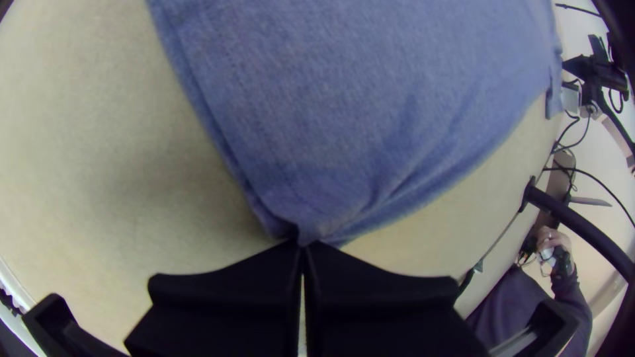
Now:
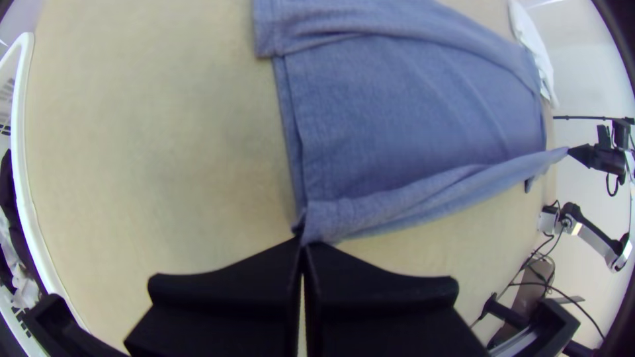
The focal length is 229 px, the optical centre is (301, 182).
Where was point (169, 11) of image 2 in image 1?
out of view
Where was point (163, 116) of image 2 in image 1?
out of view
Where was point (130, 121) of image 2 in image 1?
out of view
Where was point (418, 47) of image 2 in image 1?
out of view
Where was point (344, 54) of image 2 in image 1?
out of view
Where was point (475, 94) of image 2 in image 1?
out of view
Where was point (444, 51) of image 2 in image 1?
out of view
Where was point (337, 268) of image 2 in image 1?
on the gripper
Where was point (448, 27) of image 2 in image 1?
out of view
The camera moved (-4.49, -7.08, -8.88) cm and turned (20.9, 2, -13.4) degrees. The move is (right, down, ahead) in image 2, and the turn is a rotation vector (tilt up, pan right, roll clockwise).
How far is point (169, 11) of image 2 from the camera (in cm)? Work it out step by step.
Match in image 1: out of view, so can't triangulate
Depth ≈ 12.2 cm
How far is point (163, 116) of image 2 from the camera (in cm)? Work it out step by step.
Match in image 1: out of view, so can't triangulate
Depth ≈ 13.5 cm
